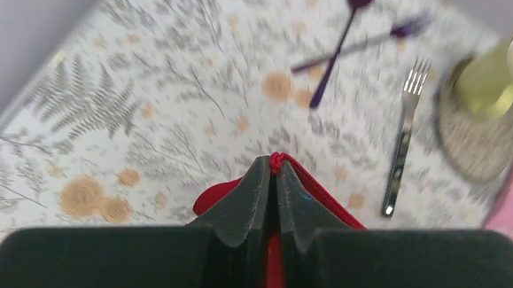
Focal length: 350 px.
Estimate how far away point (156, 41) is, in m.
0.44
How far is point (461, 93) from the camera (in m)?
0.45
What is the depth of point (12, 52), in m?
0.40
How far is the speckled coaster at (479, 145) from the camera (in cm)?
46.9
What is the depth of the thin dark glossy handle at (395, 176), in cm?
46.0
